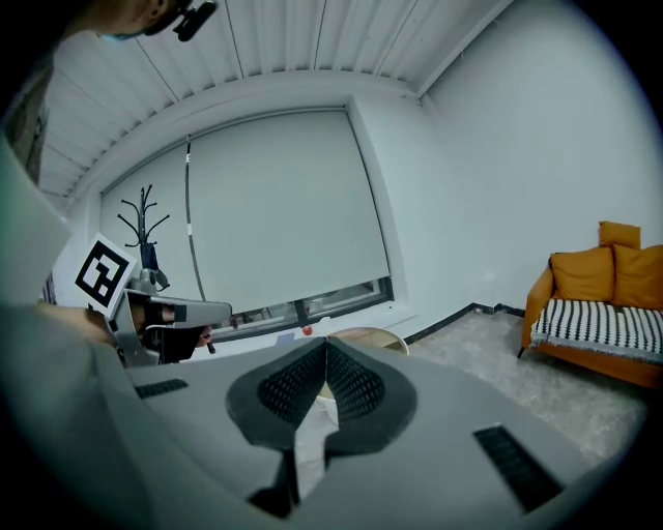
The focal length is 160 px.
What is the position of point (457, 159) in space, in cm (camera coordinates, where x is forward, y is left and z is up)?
(128.2, -142.0, 115.1)

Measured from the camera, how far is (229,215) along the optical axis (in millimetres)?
1199

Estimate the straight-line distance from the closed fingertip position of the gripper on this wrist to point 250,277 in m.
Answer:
1.32

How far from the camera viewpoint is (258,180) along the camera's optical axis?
1.24 metres

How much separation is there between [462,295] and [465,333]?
44.2 cm

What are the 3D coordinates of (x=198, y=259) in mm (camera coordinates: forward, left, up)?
(1154, 1174, 28)

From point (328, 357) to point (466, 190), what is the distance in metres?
2.11

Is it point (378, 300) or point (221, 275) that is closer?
point (221, 275)

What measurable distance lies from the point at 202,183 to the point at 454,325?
2.89 metres

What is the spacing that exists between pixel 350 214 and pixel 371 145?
2.232ft

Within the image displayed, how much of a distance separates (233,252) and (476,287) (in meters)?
2.54

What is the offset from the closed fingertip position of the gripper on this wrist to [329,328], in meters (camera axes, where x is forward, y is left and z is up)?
(1.127, -0.002, -0.493)

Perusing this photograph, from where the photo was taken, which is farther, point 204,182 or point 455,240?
point 455,240

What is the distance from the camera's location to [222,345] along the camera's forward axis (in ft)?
4.01

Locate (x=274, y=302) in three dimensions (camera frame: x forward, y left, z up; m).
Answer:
(1.275, 0.483, -0.345)

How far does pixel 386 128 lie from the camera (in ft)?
4.00

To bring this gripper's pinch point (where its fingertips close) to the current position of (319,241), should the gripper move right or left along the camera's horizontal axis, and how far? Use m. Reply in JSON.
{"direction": "left", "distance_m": 0.087}

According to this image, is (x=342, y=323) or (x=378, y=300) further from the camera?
(x=378, y=300)

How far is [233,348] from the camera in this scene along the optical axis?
1161 millimetres

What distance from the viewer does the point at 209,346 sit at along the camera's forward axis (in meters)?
1.08

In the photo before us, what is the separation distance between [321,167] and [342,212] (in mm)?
482

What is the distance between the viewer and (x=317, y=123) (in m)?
1.31

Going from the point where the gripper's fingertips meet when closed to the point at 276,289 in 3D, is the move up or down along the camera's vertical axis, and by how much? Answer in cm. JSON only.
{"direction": "down", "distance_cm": 17.4}

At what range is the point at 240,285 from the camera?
48.26 inches

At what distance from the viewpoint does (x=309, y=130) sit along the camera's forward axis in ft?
4.27
